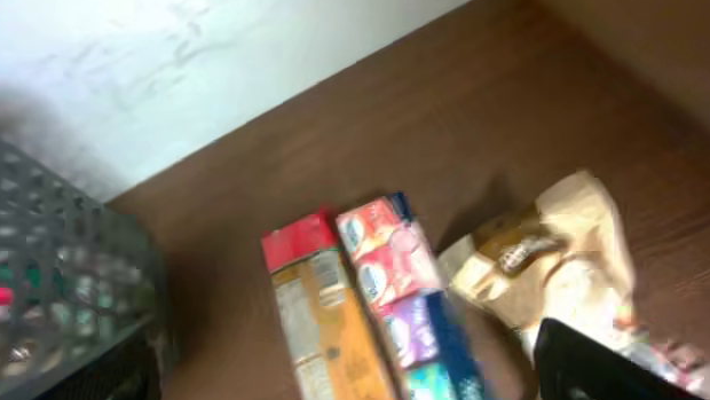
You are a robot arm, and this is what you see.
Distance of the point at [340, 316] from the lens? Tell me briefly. Maybe 36.6 cm.
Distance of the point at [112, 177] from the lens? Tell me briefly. Maybe 55.8 cm.
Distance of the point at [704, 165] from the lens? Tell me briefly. Maybe 35.8 cm.
